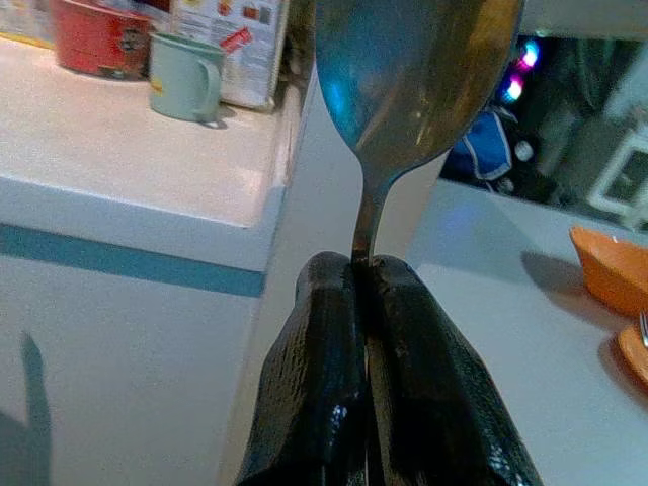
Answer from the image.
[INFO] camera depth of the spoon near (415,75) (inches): 4
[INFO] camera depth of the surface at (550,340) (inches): 17
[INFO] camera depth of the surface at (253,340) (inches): 13
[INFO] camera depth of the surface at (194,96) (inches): 18
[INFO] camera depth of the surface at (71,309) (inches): 13
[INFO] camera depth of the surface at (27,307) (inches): 12
